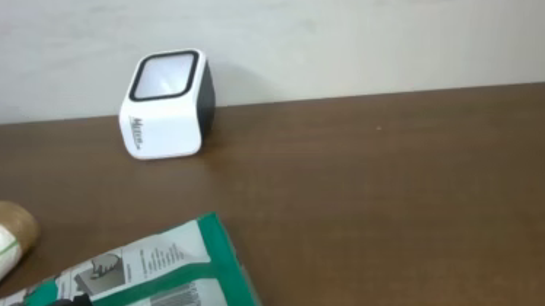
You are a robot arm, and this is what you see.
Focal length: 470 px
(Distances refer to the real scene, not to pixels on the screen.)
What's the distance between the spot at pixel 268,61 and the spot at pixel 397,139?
about 8.2 inches
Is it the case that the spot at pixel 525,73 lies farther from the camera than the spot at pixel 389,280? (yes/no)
yes
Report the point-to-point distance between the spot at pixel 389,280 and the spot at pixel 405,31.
about 13.6 inches
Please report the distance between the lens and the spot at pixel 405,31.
about 22.1 inches
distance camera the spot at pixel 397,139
about 19.6 inches
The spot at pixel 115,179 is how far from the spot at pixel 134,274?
about 7.7 inches
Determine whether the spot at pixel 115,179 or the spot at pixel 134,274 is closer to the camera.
the spot at pixel 134,274
